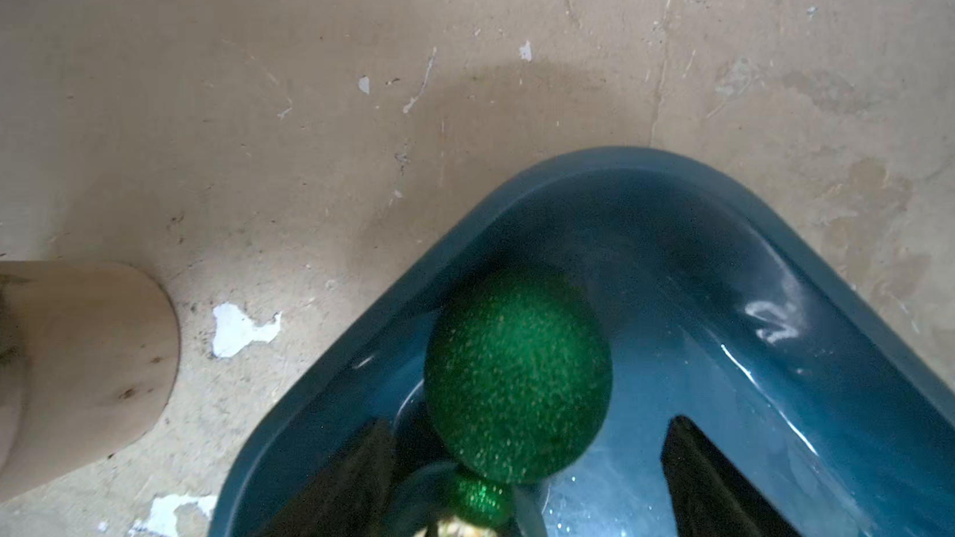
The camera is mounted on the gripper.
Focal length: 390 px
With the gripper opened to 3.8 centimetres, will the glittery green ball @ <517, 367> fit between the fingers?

No

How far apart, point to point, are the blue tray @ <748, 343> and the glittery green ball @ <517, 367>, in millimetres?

Around 92 millimetres.

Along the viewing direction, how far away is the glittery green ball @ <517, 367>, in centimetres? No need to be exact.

10 centimetres, roughly.

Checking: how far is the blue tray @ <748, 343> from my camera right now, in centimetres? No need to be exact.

Its depth is about 14 centimetres.

